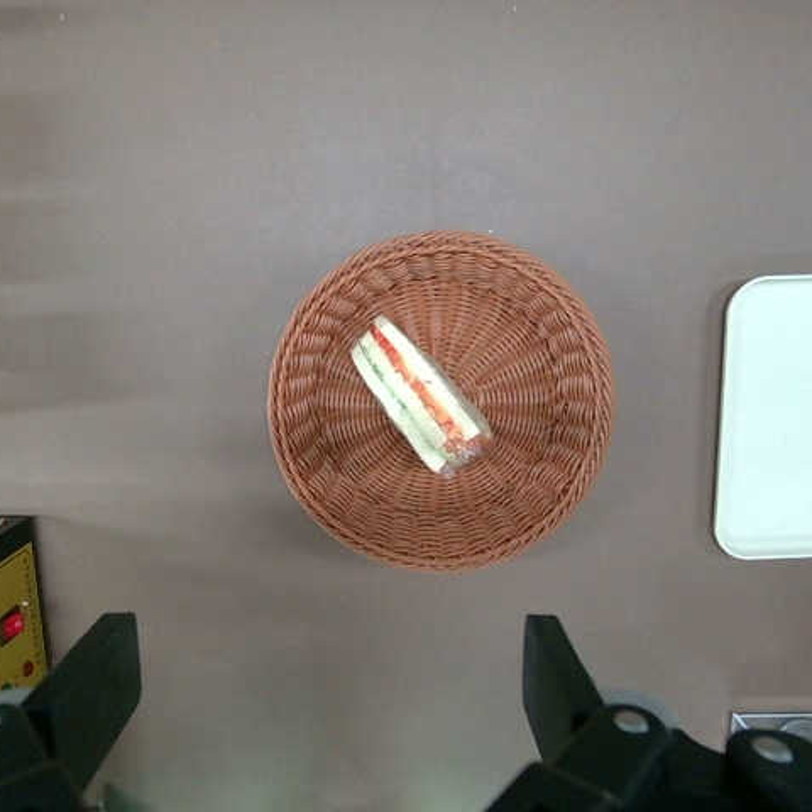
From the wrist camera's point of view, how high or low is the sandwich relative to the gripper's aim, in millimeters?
up: 5

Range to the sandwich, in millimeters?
512

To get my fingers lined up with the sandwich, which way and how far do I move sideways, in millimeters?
right: 41

